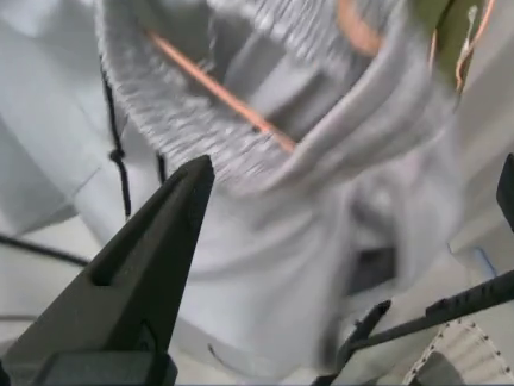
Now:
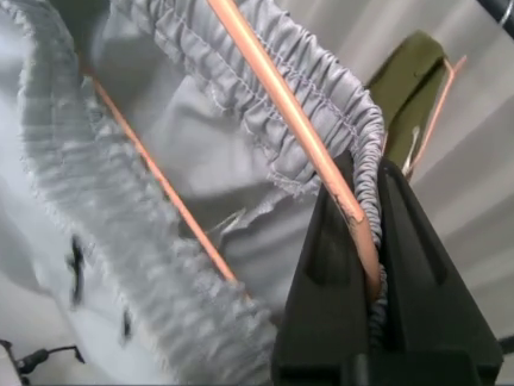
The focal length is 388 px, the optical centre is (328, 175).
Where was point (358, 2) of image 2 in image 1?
out of view
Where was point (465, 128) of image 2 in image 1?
[495, 41]
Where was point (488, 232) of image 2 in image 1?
out of view
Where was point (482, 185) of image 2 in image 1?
out of view
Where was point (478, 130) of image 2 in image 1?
[510, 41]
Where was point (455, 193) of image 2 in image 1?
[490, 114]
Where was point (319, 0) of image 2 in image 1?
out of view
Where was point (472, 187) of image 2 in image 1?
[509, 104]
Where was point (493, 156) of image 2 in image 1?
out of view
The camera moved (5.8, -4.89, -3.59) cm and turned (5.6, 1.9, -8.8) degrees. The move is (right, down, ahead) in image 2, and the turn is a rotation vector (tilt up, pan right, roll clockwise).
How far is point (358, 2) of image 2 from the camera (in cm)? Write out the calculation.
Match in image 1: out of view, so can't triangulate
Depth by eye ~ 126.0 cm
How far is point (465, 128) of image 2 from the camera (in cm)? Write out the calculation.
Match in image 1: (495, 41)
Lens distortion: small
Corrected for the turn = (495, 41) rotated by (-5.6, -1.9, 8.8) degrees = (491, 108)
Shift in x = 491 - 465 = 26 px
Pixels from centre = 491 - 328 = 163 px
Depth = (focal length * move right - pixels from centre * move ahead) / shift = (388 * 5.8 - 163 * (-3.59)) / 26 = (2250.4 - (-585.17)) / 26 = 2835.57 / 26 = 109.1 cm
